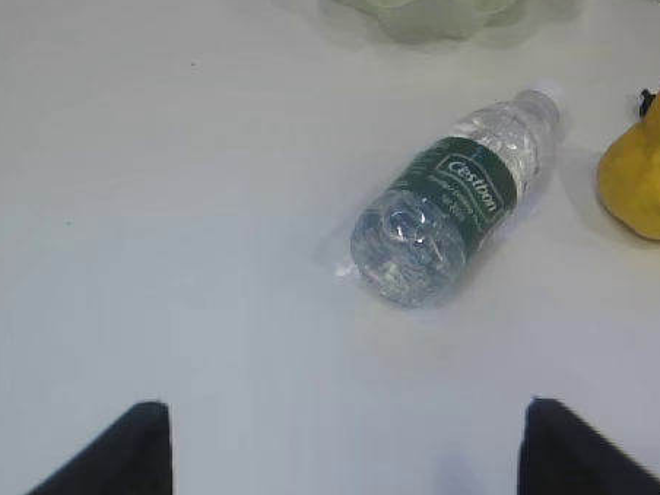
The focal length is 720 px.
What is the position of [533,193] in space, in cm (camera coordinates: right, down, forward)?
(12.7, -3.4, 45.1)

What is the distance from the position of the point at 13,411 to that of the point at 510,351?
0.255m

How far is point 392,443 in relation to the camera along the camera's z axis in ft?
1.140

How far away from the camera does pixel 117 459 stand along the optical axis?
0.095m

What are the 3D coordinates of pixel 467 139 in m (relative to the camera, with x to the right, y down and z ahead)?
(0.077, -0.060, 0.399)

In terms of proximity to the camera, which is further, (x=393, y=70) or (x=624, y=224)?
(x=393, y=70)

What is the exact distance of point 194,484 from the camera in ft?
1.100

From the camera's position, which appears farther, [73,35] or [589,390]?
[73,35]

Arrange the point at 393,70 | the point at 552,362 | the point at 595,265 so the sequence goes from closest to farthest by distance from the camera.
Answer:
the point at 552,362, the point at 595,265, the point at 393,70

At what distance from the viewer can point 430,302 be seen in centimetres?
39.9

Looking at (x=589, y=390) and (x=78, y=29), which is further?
(x=78, y=29)

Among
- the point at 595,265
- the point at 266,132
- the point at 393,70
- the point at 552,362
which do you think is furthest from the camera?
the point at 393,70

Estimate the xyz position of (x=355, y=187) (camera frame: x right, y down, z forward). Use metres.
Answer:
(0.016, -0.038, 0.454)

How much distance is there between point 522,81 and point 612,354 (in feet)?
0.739

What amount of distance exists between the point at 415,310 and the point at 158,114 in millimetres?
230

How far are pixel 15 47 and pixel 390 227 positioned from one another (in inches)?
13.60

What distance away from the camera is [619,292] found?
40.4 centimetres

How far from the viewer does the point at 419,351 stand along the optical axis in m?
0.380

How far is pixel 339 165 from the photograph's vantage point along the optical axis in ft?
1.527

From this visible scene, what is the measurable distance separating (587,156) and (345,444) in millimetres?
255

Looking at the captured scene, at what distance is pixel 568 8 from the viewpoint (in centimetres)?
57.4

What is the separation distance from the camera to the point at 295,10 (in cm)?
57.1

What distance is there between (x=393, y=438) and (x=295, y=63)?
0.976ft
